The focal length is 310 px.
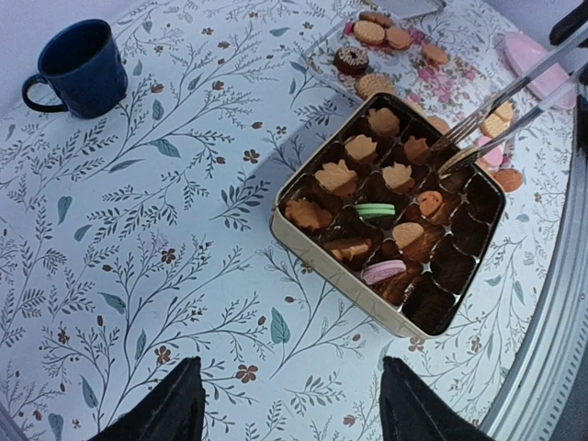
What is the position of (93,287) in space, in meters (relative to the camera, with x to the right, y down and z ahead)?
(-0.188, 0.067, 0.251)

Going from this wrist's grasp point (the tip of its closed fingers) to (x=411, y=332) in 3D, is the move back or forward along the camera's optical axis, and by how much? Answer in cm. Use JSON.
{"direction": "forward", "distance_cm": 14.2}

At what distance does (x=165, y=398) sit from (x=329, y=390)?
224mm

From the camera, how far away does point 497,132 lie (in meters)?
0.36

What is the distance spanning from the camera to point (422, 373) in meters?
0.26

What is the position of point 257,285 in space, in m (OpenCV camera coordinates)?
(-0.030, 0.061, 0.274)

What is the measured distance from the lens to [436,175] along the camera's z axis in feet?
0.93

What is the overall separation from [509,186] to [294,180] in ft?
0.88

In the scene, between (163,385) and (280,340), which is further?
(280,340)

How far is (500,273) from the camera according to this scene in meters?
0.31

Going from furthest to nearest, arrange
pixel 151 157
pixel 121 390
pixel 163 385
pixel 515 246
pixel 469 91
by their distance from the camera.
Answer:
pixel 469 91 > pixel 515 246 > pixel 151 157 > pixel 121 390 > pixel 163 385

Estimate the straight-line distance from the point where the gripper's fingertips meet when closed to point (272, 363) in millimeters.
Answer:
177

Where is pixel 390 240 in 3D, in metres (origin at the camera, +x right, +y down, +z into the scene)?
(0.083, 0.020, 0.253)

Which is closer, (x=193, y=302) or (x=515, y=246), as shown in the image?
(x=193, y=302)

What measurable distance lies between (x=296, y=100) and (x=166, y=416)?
33.6cm

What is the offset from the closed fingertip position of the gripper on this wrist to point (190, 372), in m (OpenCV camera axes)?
(-0.031, -0.005, -0.011)

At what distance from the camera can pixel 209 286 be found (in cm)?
26.8

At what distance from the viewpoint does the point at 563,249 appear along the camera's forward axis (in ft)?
1.09

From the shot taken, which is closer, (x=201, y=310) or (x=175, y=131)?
(x=201, y=310)

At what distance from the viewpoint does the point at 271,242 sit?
288 mm

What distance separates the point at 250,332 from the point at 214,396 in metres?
0.07

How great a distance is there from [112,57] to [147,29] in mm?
143

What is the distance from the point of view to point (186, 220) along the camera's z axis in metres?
0.28

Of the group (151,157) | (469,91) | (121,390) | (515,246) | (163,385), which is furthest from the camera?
(469,91)

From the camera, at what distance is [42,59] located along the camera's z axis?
23.2cm

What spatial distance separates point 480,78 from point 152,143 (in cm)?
47.9

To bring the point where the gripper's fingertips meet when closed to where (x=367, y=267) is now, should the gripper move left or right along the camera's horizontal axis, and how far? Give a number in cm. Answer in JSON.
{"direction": "right", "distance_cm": 6.1}
